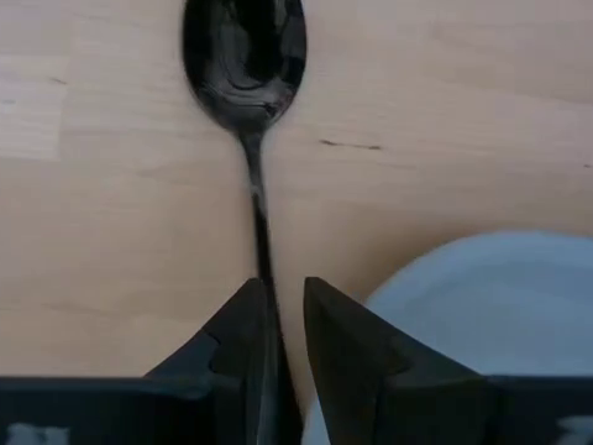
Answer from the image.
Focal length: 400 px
Along the viewing direction, how far away is the dark spoon @ 245,35? I need it in centimetres. A rough figure will do. Just the number.
12
Vertical offset of the dark spoon @ 245,35 w.r.t. gripper axis, end-effector frame. I need it in centimetres. A rough figure will do.
up: 7
how far left-right is the dark spoon @ 245,35 relative to the hand
I need it in centimetres. A rough figure will do.
left: 1
